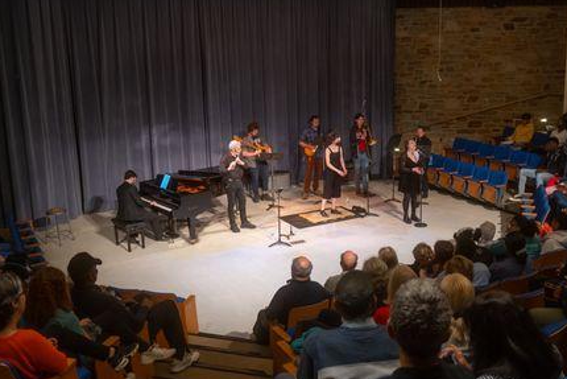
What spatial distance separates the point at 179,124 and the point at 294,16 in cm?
308

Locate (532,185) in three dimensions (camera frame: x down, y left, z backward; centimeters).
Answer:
(-6, -390, -1036)

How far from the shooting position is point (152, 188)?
1027 cm

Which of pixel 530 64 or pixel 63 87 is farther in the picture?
pixel 530 64

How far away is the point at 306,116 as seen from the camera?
13.3 m

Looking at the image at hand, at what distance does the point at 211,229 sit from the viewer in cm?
1051

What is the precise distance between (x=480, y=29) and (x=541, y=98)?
1962 mm

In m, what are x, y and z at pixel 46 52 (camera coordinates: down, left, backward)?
(-2.12, 3.65, -10.55)

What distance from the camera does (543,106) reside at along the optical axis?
14.0 m

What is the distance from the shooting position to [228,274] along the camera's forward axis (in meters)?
8.66

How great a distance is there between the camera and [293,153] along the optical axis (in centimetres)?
1334

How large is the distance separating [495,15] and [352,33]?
3.04 m

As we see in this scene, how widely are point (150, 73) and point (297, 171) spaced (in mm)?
3508

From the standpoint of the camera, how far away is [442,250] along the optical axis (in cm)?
561

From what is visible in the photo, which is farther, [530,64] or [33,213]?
[530,64]

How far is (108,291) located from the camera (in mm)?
5685

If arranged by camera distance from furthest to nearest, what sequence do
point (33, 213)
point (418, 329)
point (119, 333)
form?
point (33, 213) > point (119, 333) > point (418, 329)

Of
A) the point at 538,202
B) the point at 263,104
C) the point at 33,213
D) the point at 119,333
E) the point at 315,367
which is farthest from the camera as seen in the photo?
the point at 263,104

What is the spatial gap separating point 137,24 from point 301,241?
4785 mm

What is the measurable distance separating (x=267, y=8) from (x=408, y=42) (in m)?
3.29

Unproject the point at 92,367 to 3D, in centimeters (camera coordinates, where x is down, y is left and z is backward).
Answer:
(117, 125, -456)

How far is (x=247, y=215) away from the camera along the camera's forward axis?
36.4ft
